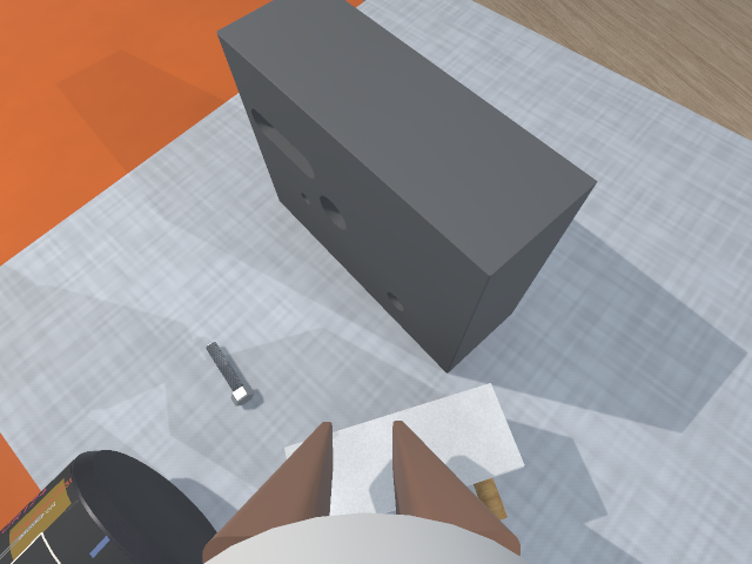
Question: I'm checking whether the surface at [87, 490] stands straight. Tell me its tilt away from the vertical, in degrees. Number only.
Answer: 42

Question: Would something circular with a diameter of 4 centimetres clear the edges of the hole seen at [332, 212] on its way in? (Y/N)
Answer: N

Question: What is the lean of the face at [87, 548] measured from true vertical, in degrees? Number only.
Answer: 85

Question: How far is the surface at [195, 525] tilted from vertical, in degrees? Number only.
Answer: 0

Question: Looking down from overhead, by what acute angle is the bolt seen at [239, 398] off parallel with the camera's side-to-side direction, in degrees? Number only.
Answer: 53

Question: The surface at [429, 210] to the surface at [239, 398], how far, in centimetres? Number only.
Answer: 14

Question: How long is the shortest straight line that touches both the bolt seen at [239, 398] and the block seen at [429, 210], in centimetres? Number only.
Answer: 8

